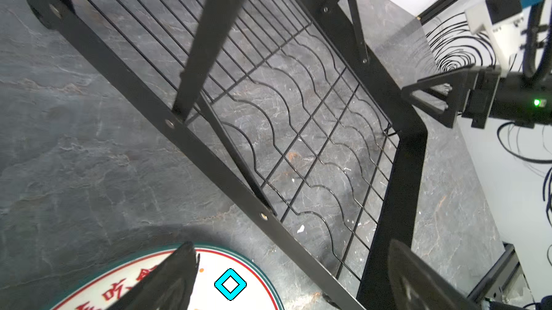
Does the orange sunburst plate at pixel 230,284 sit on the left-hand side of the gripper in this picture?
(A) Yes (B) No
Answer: (A)
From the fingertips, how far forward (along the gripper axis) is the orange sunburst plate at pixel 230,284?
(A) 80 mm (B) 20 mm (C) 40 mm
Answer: (C)
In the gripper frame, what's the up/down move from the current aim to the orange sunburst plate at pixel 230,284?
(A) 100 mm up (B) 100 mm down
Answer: (B)
